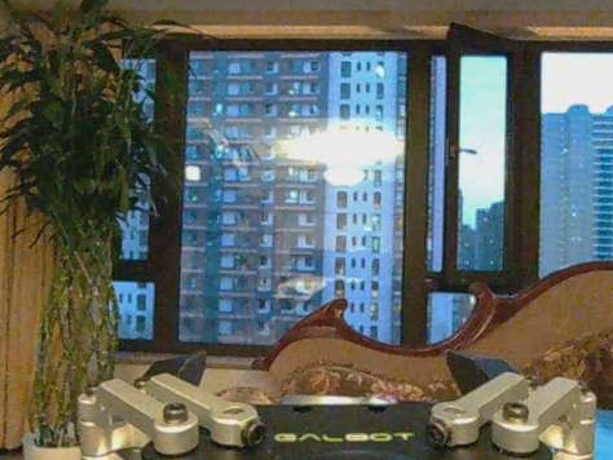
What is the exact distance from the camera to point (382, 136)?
9.115ft

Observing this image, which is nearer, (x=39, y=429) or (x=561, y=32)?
(x=39, y=429)

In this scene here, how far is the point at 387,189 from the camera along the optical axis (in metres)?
2.769

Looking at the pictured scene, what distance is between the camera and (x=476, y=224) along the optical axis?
270.4 cm

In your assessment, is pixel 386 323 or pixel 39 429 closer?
pixel 39 429

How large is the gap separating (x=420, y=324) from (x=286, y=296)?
28.96 inches

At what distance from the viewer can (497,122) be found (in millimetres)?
2722

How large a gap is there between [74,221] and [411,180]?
1.703 metres

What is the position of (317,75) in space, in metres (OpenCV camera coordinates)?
(0.059, -0.839, 2.788)

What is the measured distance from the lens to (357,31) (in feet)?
8.941

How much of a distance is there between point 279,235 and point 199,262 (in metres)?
0.460

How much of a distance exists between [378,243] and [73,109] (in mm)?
1629

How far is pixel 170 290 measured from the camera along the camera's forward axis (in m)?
2.756

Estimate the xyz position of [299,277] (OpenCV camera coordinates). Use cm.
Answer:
(-3.9, 25.5, 275.8)

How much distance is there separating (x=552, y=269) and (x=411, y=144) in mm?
990

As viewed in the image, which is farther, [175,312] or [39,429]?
[175,312]

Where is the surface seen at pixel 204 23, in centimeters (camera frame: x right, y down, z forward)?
(-51.1, -103.8, 257.9)

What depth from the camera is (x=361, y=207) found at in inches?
108.94

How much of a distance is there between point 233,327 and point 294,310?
13.48 inches

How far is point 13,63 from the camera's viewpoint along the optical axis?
87.33 inches

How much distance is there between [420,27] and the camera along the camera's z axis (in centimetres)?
265.6
